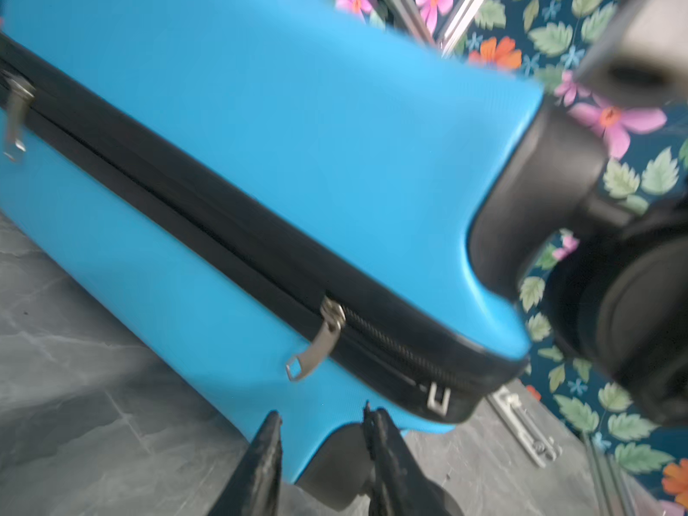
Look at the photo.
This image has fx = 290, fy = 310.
the point at 210,274 range from camera ... 135 mm.
the point at 11,180 depth (from camera) ... 173 mm.
spatial distance the point at 290,279 to the point at 210,274 ... 45 mm.
shallower of the point at 657,170 and the point at 43,177 ... The point at 43,177.
sensor-to-point at 320,224 distance ... 110 mm.
